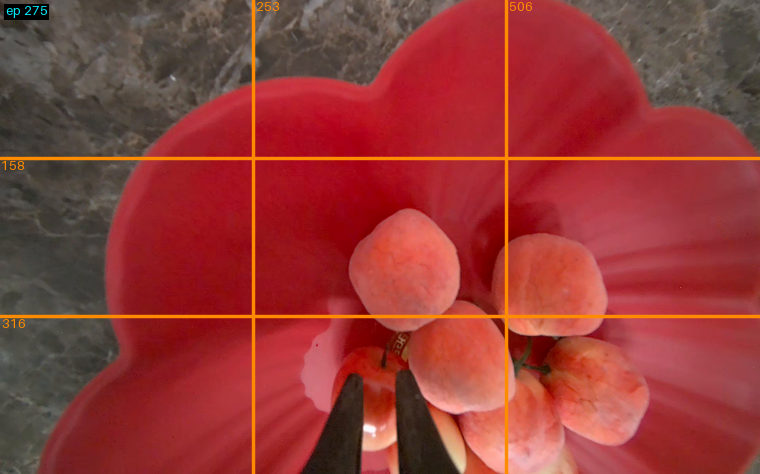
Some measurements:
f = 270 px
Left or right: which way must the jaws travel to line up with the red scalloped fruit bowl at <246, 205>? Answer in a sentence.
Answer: To line up with the red scalloped fruit bowl at <246, 205>, the gripper must shift left.
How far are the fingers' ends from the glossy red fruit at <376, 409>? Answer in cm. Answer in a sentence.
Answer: The Euclidean distance from the gripper fingertips to the glossy red fruit at <376, 409> is 1.9 cm.
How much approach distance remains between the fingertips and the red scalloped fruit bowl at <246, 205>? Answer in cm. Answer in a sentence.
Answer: The approach depth from the fingertips to the red scalloped fruit bowl at <246, 205> is about 0.9 cm.
